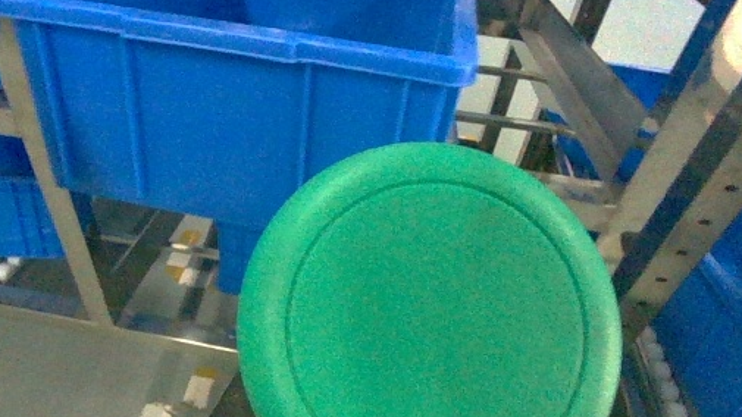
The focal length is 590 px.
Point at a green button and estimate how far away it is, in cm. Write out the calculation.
Location: (428, 335)
Edges: (246, 276), (612, 398)
Apparent size = √((612 - 246)² + (398 - 276)²) = 386 px
Real size ≈ 4.1 cm
Distance = focal length · real size / apparent size = 590 · 4.1 / 386 = 6.3 cm
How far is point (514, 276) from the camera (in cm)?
6.4
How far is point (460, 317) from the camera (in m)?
0.07
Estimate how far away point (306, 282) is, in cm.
6.3
